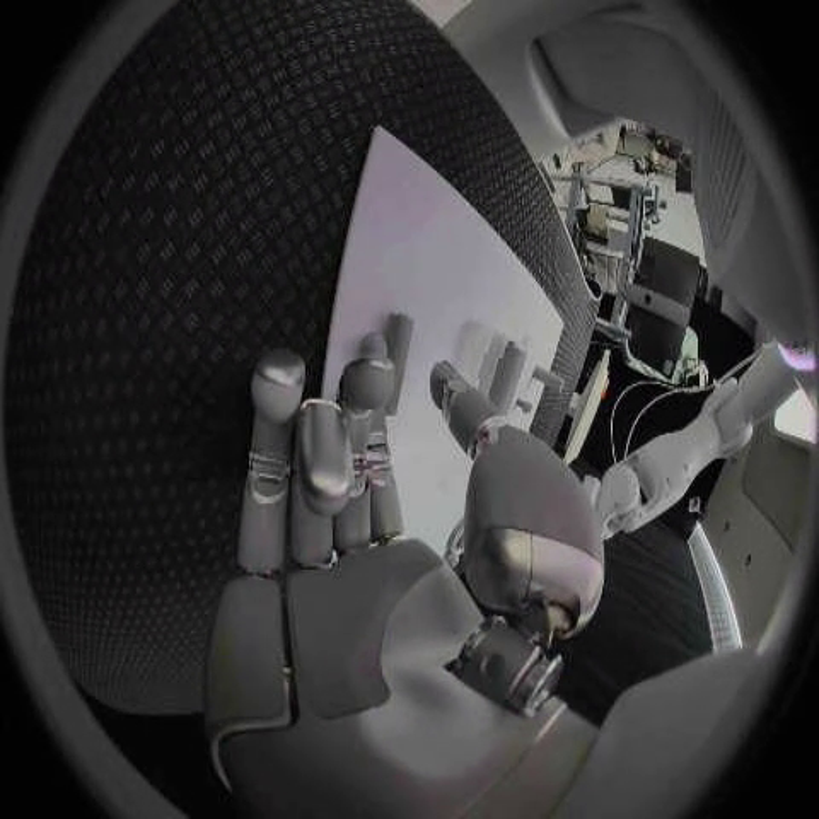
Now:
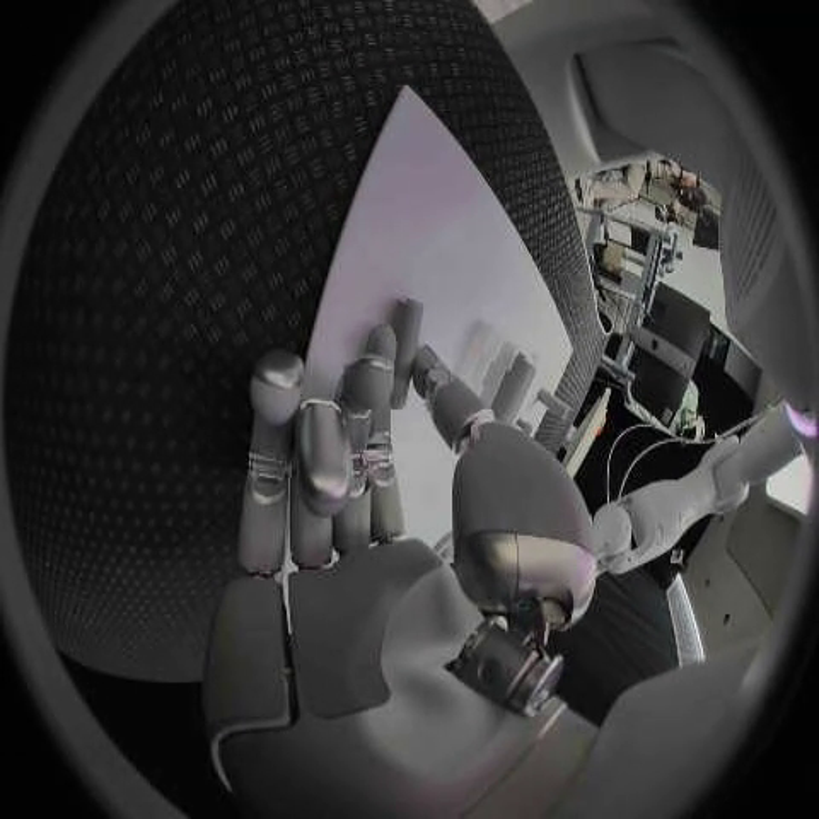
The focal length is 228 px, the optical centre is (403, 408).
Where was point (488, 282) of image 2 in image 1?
[474, 283]
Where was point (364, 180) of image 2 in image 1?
[354, 222]
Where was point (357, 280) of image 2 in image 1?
[358, 312]
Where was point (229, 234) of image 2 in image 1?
[242, 294]
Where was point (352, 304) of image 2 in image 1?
[356, 333]
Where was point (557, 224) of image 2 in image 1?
[533, 211]
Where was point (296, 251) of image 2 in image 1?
[302, 297]
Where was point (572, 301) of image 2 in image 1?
[557, 278]
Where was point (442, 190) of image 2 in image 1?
[423, 213]
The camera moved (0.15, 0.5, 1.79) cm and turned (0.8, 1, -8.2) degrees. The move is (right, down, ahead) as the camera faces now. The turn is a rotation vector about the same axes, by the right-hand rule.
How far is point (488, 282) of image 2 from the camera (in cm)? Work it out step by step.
In image 1: (474, 283)
Lens distortion: too large to triangulate
Depth ≈ 14.7 cm
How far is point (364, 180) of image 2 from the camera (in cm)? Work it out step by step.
In image 1: (354, 222)
Lens distortion: too large to triangulate
Depth ≈ 8.0 cm
